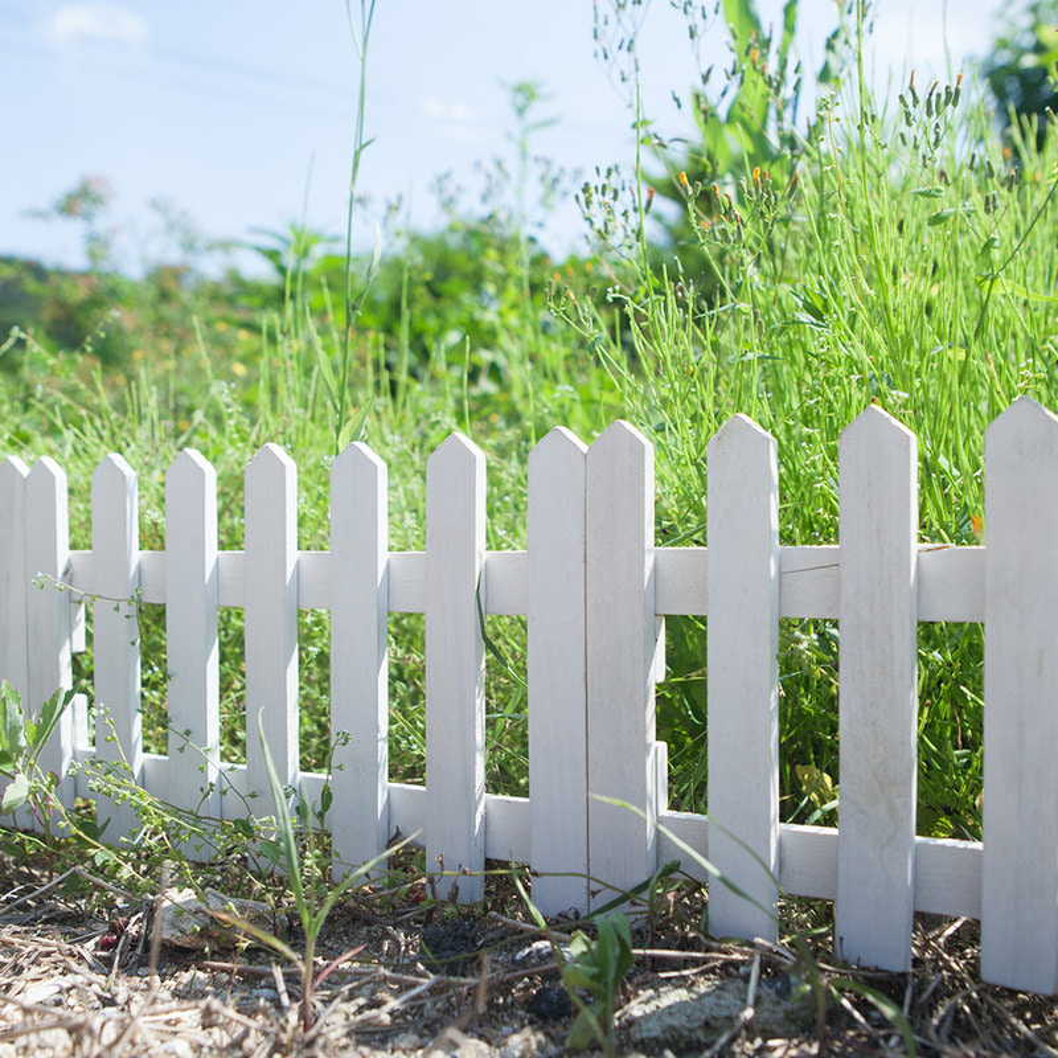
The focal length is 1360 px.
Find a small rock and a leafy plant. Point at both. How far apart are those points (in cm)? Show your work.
Small rock: pixel (716, 1013), depth: about 68.0 cm
Leafy plant: pixel (302, 894), depth: about 69.5 cm
Offset in the image plane: about 21.7 cm
Depth offset = 69.5 - 68.0 = 1.5 cm
Distance = sqrt(offset in the image plane^2 + depth offset^2) = sqrt(21.7^2 + 1.5^2) = 21.8 cm
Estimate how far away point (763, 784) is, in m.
0.737
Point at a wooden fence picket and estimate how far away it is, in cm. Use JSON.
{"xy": [878, 693], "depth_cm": 71.2}
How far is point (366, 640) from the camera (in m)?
0.851
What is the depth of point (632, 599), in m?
0.770
